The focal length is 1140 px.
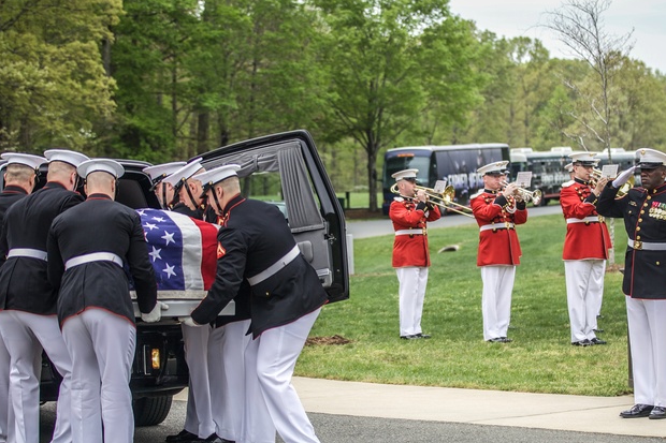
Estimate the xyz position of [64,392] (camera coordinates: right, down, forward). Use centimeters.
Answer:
(-173, 111, 744)

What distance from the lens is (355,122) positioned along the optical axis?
49936 millimetres

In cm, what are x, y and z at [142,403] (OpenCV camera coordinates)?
(-156, 150, 939)

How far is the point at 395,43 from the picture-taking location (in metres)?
47.1

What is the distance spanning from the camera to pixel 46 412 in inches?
397

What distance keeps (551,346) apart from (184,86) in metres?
27.4

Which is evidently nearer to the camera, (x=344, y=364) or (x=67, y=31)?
(x=344, y=364)

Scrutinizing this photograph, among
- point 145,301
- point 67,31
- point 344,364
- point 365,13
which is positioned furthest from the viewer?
point 365,13

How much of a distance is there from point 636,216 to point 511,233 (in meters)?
5.03

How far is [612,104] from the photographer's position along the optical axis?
35.3m

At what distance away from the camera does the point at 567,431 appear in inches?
322

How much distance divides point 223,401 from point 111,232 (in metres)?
1.71

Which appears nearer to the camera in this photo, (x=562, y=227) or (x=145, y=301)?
(x=145, y=301)

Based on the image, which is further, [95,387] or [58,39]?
[58,39]

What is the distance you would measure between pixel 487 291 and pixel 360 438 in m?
5.87

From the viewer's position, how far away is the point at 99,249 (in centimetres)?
713

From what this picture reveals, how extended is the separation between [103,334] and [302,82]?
34.3 meters

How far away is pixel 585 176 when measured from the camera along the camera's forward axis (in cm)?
1383

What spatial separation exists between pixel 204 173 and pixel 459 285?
13253 millimetres

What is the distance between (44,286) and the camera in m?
7.47

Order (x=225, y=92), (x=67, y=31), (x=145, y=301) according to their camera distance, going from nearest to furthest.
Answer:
(x=145, y=301), (x=67, y=31), (x=225, y=92)

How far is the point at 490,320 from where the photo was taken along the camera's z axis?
44.9 feet

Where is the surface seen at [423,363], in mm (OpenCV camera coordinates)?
(977, 1527, 12177)
